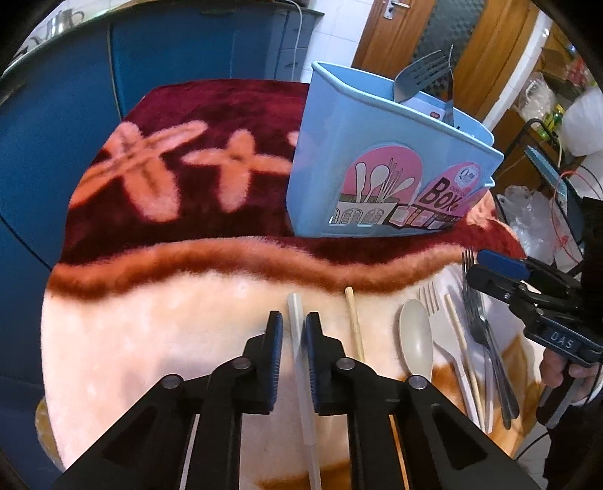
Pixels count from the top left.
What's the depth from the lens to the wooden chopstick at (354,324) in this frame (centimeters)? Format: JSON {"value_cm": 13.6}
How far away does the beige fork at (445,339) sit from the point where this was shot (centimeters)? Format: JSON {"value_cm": 14.3}
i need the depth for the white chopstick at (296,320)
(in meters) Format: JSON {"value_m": 0.130}
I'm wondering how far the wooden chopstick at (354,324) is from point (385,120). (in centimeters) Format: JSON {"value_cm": 11.5}
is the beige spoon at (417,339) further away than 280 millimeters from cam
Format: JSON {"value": false}
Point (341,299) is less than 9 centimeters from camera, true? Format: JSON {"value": false}
